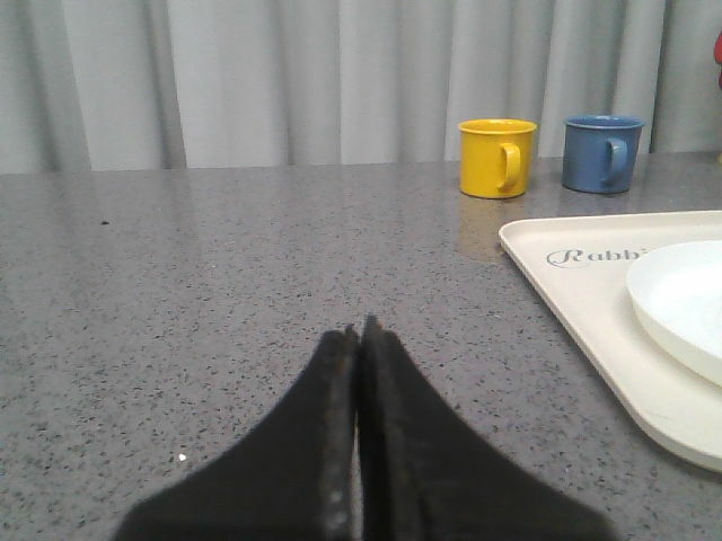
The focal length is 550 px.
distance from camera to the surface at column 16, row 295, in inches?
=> About 14.8 in
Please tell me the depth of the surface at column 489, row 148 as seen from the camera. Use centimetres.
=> About 53.0 cm
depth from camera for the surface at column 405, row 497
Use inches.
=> About 2.6 in
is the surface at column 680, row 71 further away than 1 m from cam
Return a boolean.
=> False
